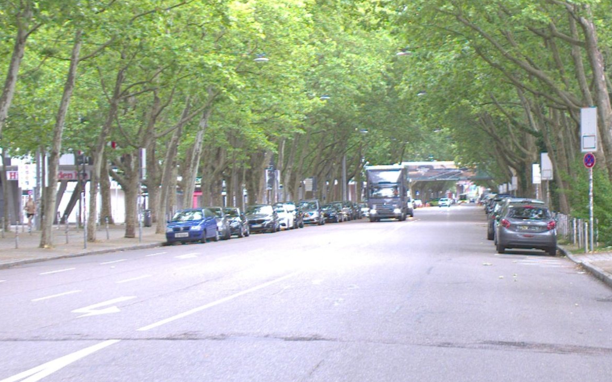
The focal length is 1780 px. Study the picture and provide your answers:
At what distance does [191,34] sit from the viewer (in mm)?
67524

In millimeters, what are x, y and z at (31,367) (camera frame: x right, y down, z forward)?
(-2364, 1514, 15333)

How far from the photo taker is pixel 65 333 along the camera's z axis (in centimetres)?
1964

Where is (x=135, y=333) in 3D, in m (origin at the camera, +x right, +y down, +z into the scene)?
(-1.84, 1.53, 19.29)

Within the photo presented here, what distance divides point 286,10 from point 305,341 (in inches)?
2167

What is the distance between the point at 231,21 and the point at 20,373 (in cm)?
5376

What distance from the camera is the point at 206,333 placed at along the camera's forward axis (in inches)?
760

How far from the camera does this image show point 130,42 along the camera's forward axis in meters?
65.4

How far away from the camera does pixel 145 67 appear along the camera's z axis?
65.4m

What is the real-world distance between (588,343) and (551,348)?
109cm

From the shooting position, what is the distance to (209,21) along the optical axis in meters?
68.8

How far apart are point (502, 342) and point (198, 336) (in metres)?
3.21

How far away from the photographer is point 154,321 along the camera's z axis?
21344 mm

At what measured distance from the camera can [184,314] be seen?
2261cm

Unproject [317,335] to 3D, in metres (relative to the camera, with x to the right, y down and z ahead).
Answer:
(0.12, 1.50, 18.64)

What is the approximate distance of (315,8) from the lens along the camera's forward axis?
77516 mm

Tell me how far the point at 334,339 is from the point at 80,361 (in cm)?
337
